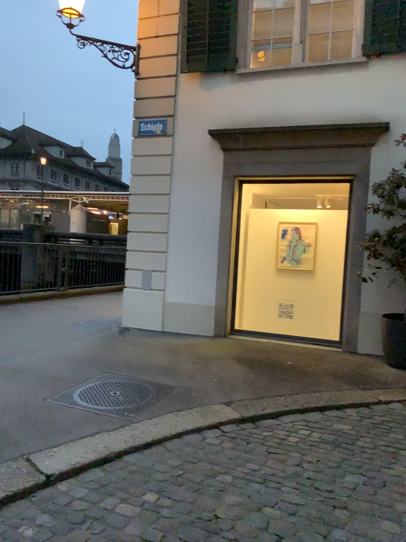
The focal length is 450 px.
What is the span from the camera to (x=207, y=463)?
8.96 ft

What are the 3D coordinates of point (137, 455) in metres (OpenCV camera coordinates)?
(-0.41, 1.19, 2.82)

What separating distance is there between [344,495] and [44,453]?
1.78 m

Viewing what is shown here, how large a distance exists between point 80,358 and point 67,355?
0.15 metres

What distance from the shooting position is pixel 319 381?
171 inches

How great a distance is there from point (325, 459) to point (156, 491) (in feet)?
3.59

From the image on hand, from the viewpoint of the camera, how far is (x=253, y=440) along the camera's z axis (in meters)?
3.07

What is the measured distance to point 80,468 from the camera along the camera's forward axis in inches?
104

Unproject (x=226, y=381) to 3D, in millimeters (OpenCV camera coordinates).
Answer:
(227, 1093, 4230)

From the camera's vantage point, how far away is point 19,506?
231 cm

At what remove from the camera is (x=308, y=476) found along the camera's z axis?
2.61m

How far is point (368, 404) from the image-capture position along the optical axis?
12.6 feet

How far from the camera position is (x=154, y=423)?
325 centimetres

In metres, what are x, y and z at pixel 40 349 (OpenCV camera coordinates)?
(-1.76, 0.91, 4.86)

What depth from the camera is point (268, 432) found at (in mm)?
3211
